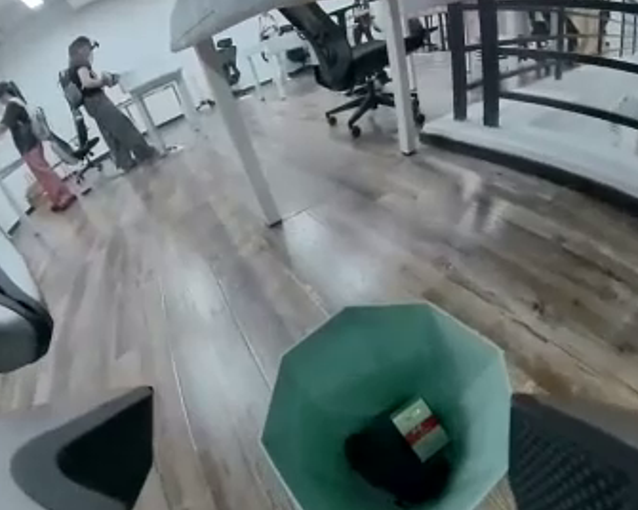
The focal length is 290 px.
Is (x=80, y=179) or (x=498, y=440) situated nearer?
(x=498, y=440)

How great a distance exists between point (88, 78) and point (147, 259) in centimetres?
256.6

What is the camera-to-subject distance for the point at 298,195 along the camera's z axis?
45.56 inches

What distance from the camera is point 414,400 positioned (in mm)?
384

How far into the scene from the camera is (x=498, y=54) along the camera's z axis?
80.5 cm

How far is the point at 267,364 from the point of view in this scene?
23.70 inches

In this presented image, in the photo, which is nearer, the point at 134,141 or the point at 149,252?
the point at 149,252

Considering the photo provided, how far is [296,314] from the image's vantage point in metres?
0.687

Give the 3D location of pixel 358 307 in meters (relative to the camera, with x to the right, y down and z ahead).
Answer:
(0.043, 0.057, 0.307)

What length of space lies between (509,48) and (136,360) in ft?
5.119

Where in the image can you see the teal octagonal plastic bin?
(301,413)

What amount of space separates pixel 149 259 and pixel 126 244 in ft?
1.048

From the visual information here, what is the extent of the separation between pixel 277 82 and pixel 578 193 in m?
3.502

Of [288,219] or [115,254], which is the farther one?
[115,254]

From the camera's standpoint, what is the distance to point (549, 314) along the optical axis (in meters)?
0.495

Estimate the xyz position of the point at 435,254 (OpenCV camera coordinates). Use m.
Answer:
(0.303, -0.002, 0.716)

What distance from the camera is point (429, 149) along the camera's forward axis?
1.186 metres

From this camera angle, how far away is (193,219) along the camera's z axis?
125.3 cm
